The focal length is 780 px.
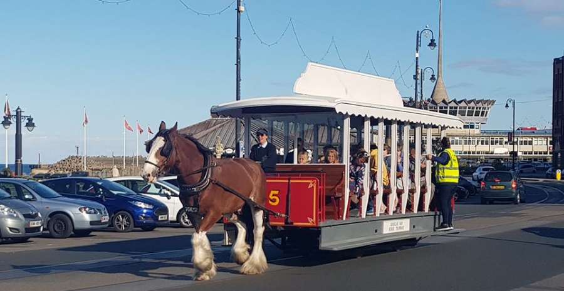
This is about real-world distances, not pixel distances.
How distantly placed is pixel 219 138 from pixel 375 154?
65.0 feet

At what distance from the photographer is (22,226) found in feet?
57.6

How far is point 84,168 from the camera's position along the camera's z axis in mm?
61062

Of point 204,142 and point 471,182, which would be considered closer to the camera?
point 204,142

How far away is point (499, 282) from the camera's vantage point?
11.4 m

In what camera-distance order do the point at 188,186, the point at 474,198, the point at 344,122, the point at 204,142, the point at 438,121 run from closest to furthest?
the point at 188,186 < the point at 344,122 < the point at 438,121 < the point at 204,142 < the point at 474,198

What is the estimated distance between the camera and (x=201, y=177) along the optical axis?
443 inches

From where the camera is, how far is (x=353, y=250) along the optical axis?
14.6m

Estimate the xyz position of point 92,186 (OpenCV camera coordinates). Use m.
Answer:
(-5.38, 1.17, 22.05)

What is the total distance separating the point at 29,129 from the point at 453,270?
98.7ft

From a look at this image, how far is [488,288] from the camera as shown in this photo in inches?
427

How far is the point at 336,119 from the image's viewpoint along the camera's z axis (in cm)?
1340

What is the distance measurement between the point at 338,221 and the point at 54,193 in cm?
1052

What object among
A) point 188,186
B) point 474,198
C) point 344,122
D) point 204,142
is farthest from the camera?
point 474,198

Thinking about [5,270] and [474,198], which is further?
[474,198]

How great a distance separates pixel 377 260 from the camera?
46.3 feet

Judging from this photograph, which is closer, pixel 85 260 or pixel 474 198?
pixel 85 260

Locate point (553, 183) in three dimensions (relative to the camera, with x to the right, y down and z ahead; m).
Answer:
(24.26, 3.42, 69.50)

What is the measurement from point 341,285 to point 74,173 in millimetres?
32717

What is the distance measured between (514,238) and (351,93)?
22.0 ft

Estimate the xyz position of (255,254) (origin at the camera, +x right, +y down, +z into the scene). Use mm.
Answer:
(-408, 1669, 11883)

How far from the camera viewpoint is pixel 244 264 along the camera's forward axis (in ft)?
39.0

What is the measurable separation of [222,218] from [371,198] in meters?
3.02
